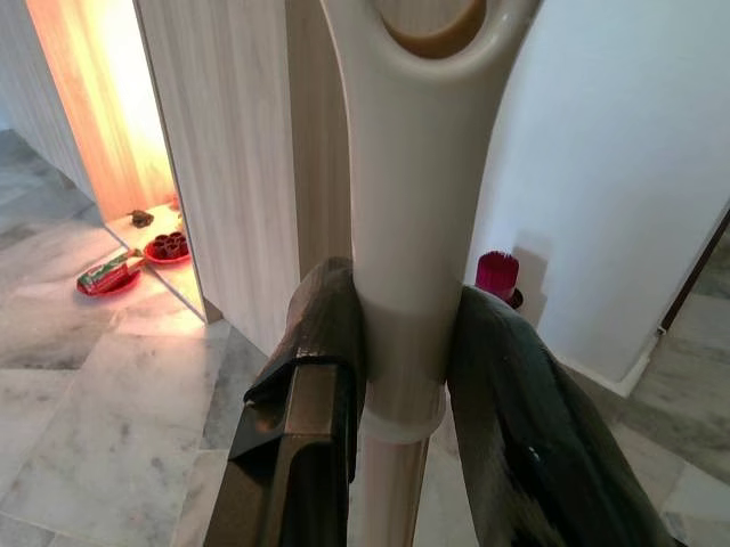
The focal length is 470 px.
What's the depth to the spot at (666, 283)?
0.810m
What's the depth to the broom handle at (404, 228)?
0.072m
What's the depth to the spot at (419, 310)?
0.081m
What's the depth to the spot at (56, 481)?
0.842m
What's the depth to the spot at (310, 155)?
0.657m
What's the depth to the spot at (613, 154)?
0.784m
